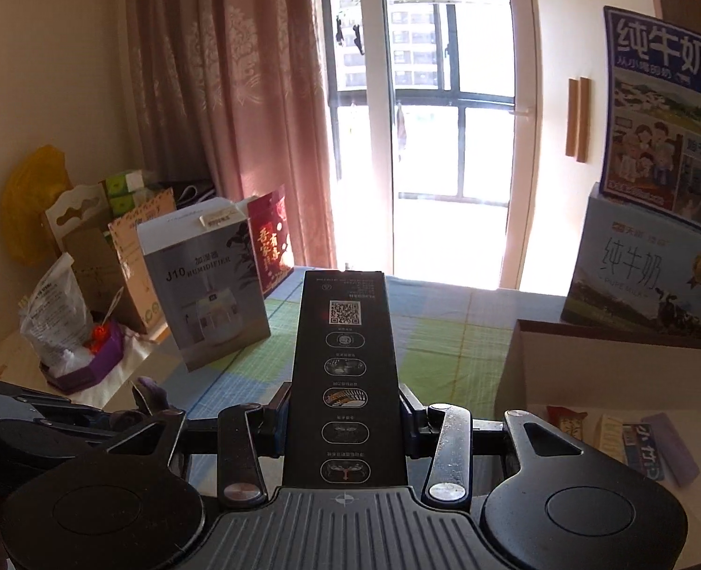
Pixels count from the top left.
- dist the open cardboard box seen at 579,371 to the long black carton seen at 347,371: 1.0 ft
- the open cardboard box seen at 579,371 depth from viewpoint: 1.0 ft
- lens-to-long black carton seen at 347,371 distance: 0.4 ft
- farther one between the spot at pixel 560,406 and the spot at pixel 578,217: the spot at pixel 578,217
- distance from the spot at pixel 124,100 to the spot at pixel 504,189: 6.7 ft
- the spot at pixel 455,145 z-depth: 4.7 ft
- the spot at pixel 524,114 z distance from camera: 4.0 ft
- the spot at pixel 324,194 depth: 4.6 ft
